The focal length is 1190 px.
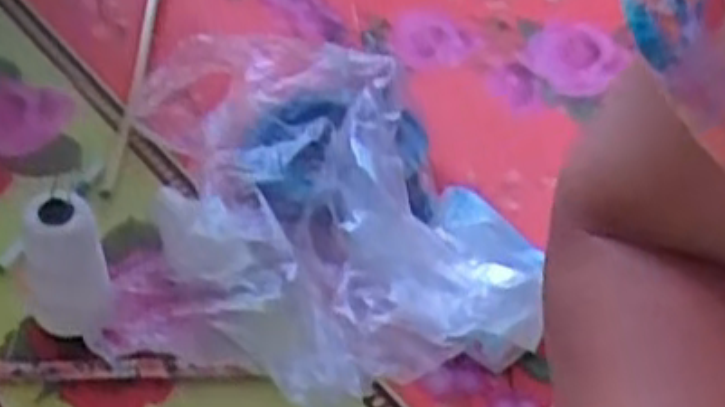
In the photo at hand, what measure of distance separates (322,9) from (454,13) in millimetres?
114

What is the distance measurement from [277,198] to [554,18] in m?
0.352

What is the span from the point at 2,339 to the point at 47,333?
1.92 inches

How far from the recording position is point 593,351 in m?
0.317

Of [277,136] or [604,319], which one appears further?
[277,136]

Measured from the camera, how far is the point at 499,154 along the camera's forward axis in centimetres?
94.6

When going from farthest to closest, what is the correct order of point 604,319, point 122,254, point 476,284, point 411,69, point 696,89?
point 411,69 > point 122,254 > point 476,284 > point 604,319 > point 696,89

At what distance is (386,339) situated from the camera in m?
0.731

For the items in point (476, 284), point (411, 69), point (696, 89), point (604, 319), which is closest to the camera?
point (696, 89)

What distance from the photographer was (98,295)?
0.777 metres

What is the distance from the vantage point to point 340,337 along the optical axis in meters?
0.726

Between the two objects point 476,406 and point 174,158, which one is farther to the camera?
point 174,158

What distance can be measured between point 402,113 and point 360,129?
0.288ft

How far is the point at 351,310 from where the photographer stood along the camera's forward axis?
72.7 cm

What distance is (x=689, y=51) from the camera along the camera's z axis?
26.4 cm

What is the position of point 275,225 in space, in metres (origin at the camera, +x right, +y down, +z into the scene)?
(-0.058, 0.015, 0.801)

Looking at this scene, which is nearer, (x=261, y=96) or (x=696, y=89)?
(x=696, y=89)

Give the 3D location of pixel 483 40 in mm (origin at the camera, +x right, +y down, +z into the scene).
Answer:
(104, -139, 1015)

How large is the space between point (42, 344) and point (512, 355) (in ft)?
1.051

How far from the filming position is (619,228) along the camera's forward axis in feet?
1.070

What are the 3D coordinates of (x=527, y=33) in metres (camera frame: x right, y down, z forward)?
(0.144, -0.149, 1.039)

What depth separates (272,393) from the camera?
2.581 feet

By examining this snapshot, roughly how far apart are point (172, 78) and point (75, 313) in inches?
9.13
